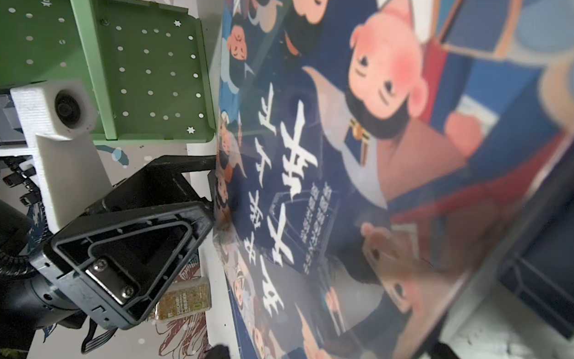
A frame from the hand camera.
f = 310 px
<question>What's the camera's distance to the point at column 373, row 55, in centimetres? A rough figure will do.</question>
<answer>8cm.</answer>
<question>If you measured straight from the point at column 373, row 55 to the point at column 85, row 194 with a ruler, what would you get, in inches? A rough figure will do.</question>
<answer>9in.</answer>
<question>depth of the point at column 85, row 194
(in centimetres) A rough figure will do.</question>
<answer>23cm.</answer>
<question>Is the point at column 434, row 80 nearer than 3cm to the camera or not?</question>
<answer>Nope.</answer>
